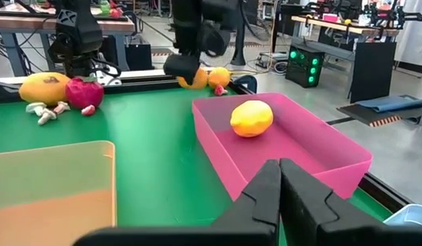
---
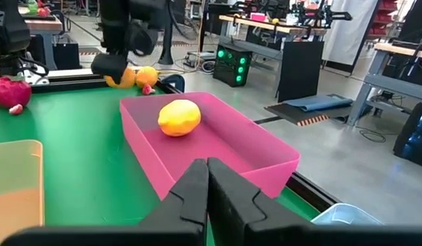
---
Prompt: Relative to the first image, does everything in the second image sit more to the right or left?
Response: left

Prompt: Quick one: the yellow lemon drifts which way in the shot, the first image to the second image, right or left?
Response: left

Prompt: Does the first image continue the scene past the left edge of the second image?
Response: yes

